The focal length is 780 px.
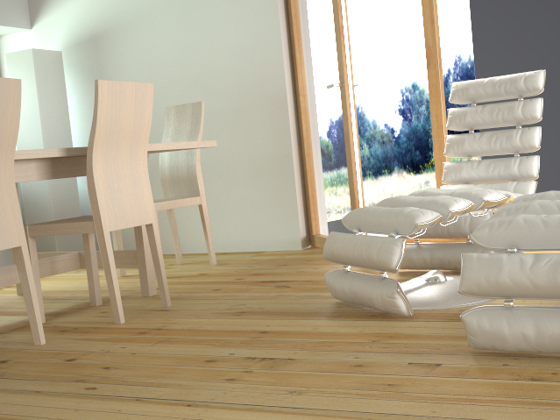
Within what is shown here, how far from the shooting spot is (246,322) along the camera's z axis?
3079 millimetres

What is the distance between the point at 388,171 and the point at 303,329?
2433 centimetres

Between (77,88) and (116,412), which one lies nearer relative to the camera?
(116,412)

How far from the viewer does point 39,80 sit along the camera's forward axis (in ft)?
18.6

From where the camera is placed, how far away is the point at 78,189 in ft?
20.1

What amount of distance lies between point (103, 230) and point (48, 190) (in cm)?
256

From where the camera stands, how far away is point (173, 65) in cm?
556

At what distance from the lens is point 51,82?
5.75 m

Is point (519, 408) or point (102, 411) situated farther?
point (102, 411)

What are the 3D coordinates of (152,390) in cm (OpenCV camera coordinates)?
(-37, 52, 228)

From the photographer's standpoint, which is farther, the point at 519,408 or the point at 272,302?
the point at 272,302

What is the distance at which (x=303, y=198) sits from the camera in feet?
17.3

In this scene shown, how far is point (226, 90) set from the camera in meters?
5.36

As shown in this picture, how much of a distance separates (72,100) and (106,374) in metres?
3.92

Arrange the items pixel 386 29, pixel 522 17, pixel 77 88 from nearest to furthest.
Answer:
pixel 522 17 → pixel 77 88 → pixel 386 29

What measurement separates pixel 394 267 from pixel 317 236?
236 cm

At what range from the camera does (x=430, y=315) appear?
2850 mm

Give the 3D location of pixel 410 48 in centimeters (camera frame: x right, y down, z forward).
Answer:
(474, -586, 2792)

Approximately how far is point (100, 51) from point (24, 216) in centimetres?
133

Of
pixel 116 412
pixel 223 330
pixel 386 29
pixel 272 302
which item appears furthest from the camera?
pixel 386 29

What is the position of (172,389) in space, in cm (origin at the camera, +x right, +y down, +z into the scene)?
(-31, 52, 226)

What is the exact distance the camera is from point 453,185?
4201 millimetres

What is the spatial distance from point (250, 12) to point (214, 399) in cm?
358
